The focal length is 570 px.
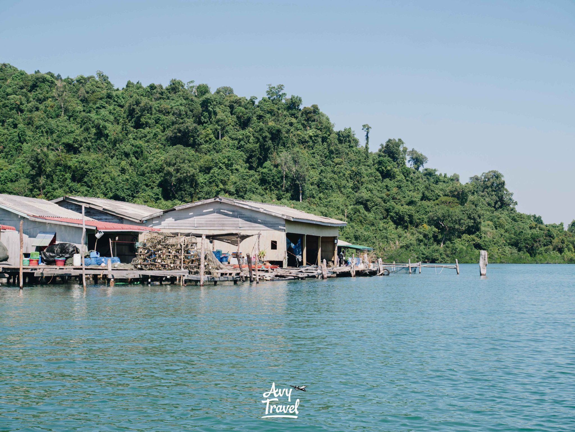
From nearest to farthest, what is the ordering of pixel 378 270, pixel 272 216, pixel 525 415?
pixel 525 415, pixel 272 216, pixel 378 270

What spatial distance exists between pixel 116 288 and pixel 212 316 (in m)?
12.7

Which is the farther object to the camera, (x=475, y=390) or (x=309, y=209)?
(x=309, y=209)

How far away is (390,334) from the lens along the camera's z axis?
17.9 meters

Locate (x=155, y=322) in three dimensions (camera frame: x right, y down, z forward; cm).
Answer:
(-441, 356, 1903)

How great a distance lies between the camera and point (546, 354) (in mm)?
15242

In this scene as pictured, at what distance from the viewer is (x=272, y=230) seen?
40.3 meters

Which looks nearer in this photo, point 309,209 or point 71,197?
point 71,197

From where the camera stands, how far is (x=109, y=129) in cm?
7706

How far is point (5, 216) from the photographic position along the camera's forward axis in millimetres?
33656

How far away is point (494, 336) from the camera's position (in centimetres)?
1791

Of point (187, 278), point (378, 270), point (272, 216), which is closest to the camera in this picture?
point (187, 278)

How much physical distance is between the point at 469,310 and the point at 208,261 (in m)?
17.0

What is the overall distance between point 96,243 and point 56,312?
16335 mm

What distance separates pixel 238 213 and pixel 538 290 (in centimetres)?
2110

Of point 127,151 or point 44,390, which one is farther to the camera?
point 127,151

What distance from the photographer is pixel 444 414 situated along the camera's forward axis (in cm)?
1011

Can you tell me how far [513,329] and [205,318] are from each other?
10.6 meters

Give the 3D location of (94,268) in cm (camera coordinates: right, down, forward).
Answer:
(-1124, 309, 3334)

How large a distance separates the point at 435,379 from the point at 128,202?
58213mm

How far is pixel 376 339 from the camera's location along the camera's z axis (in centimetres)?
1681

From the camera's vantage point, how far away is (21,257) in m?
29.0

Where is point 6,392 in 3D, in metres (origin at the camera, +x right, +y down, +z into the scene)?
(-5.39, 3.39, 10.98)
